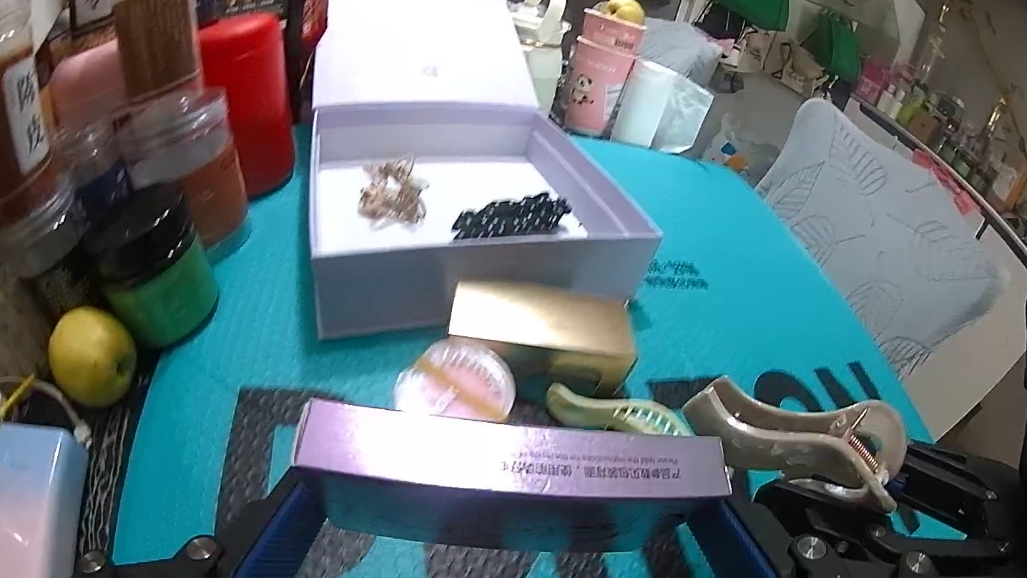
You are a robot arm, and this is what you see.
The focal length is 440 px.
From the camera's view, relative to the slim purple box at <394, 473>, the gold box at <576, 338> is on the right.
In image terms, the vertical direction the gold box at <576, 338> must move to reach the black polka-dot bow clip is up.
toward the slim purple box at <394, 473>, the camera-relative depth direction for the black polka-dot bow clip: closer
The lavender gift box at <422, 70> is the target; the vertical direction the slim purple box at <394, 473> needs to travel in the image is up.
